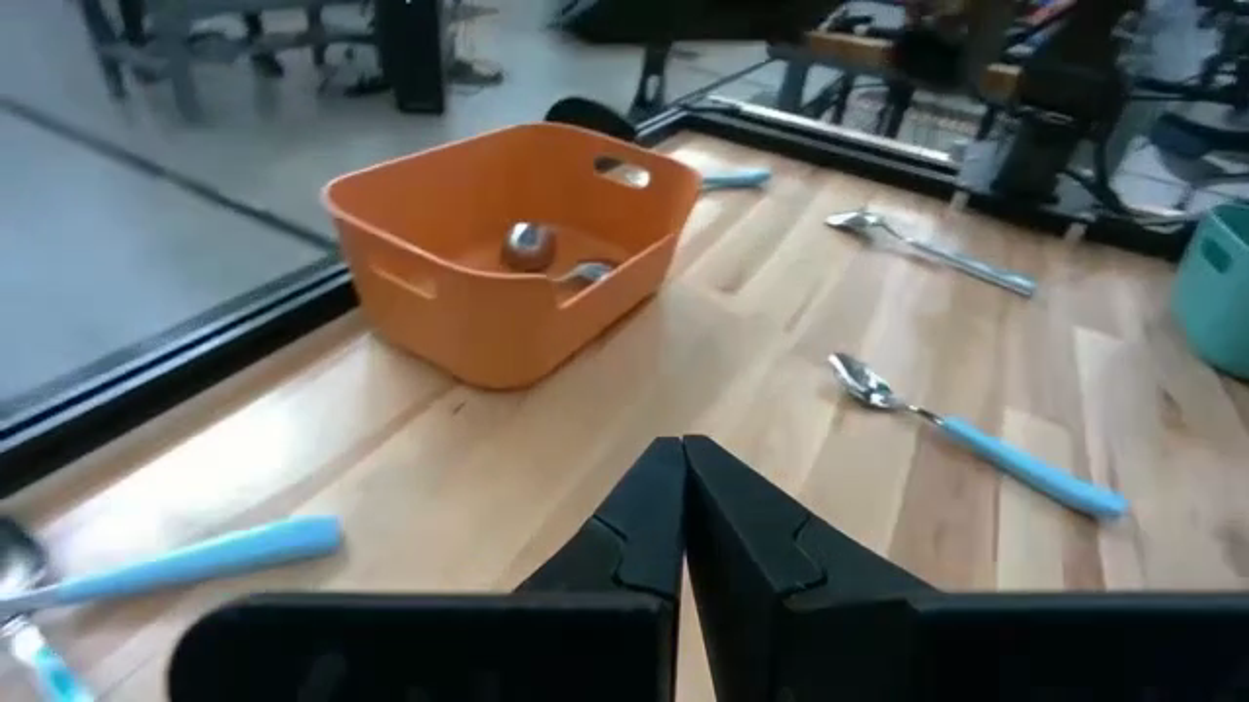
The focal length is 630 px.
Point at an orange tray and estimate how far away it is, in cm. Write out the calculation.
Position in the image: (426, 211)
Edge pixels: (362, 301), (692, 205)
Apparent size = sqrt((692 - 362)**2 + (301 - 205)**2) = 344 px
True size ~ 20.6 cm
Distance from the camera = focal length * true size / apparent size = 630 * 20.6 / 344 = 37.7 cm
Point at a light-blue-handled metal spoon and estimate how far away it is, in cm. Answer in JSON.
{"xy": [1047, 478], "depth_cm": 31.2}
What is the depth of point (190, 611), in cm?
21.8
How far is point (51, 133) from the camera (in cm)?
264.6
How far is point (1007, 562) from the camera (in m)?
0.277
